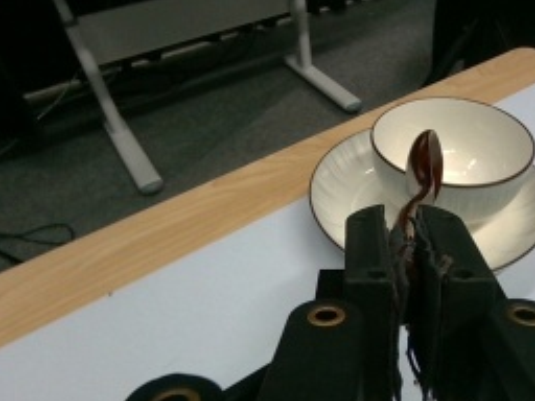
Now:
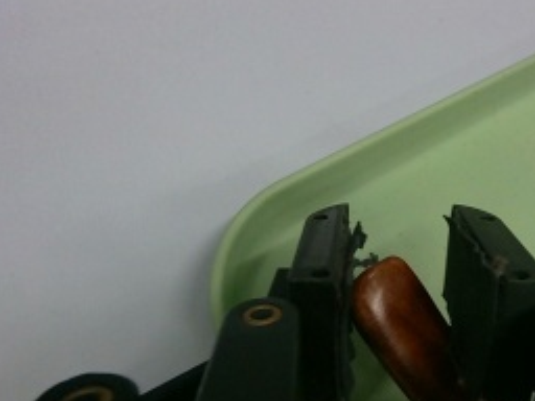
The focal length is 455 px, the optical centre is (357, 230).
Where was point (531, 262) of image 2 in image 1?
on the gripper
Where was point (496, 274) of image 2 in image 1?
on the gripper
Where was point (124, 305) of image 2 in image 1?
out of view
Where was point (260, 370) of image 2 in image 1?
on the gripper
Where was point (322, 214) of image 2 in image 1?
on the gripper
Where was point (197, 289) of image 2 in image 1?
out of view
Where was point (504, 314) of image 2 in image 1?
on the gripper
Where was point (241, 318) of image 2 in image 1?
on the gripper
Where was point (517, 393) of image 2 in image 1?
on the gripper
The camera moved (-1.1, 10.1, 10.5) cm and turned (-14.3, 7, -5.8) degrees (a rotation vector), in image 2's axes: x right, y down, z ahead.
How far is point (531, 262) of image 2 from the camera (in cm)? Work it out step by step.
Match in image 1: it moves with the camera, so can't triangulate
Estimated depth: about 7.7 cm
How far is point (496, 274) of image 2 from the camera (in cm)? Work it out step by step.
Match in image 1: it moves with the camera, so can't triangulate
Estimated depth: about 7.4 cm
